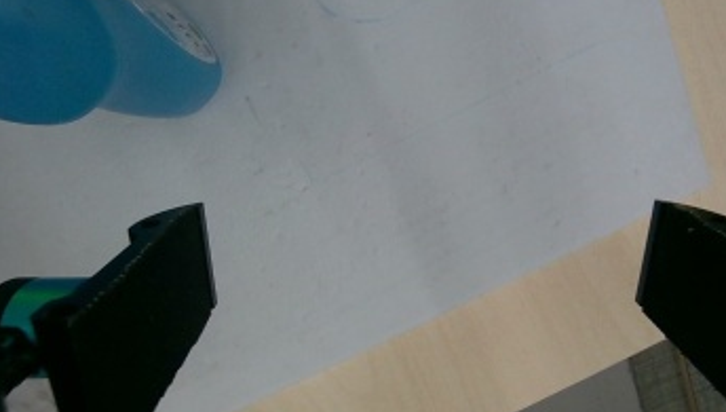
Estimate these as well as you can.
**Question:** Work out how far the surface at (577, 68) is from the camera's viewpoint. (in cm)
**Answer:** It's about 29.0 cm away.

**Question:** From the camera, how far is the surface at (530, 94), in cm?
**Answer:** Approximately 29.1 cm.

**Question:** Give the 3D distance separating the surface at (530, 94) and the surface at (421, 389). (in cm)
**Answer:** It's about 22.6 cm.

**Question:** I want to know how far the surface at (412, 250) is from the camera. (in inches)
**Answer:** Around 12.2 in.

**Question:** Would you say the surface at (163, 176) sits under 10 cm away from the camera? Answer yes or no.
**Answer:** No.

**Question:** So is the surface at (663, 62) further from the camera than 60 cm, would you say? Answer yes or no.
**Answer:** No.

